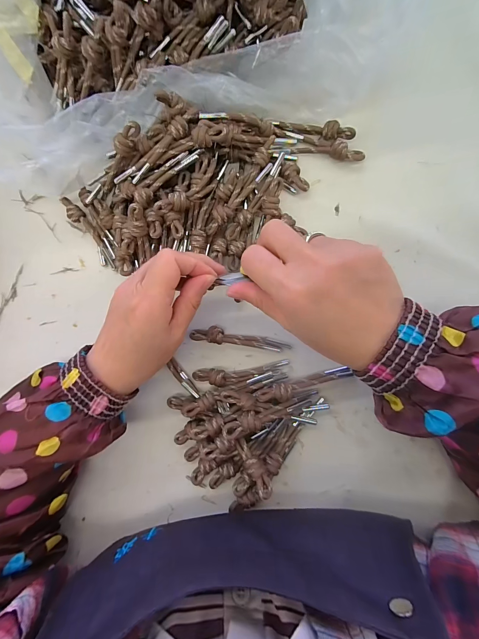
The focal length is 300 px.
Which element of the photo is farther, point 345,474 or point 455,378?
point 345,474

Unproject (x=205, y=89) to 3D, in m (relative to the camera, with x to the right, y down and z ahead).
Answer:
(-0.030, -0.204, 0.262)

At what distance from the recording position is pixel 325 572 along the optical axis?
0.181 metres

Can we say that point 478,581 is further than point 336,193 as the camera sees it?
No

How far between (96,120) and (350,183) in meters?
0.233

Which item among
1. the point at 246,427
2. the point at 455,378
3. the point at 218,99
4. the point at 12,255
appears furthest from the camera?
the point at 12,255

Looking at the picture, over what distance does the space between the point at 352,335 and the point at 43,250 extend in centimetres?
31.9

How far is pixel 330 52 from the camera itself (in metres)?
0.239

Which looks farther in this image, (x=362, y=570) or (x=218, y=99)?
(x=218, y=99)

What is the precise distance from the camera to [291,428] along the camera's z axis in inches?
10.32

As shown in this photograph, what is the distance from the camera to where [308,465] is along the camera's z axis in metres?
0.266

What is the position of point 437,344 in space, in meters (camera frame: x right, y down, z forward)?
(0.119, 0.015, 0.178)

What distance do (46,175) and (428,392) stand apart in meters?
0.371

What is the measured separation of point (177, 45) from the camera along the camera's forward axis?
27.0 cm

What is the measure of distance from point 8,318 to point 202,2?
0.350 metres

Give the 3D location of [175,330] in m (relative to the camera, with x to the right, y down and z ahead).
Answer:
(-0.049, 0.008, 0.224)

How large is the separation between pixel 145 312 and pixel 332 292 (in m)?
0.122

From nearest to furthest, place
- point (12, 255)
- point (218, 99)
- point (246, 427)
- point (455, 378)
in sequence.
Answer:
point (455, 378) < point (246, 427) < point (218, 99) < point (12, 255)

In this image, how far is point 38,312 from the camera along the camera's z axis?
12.28 inches

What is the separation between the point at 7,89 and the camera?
11.40 inches

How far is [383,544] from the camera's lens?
0.199 meters

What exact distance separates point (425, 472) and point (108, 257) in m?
0.354

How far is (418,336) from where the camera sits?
0.586ft
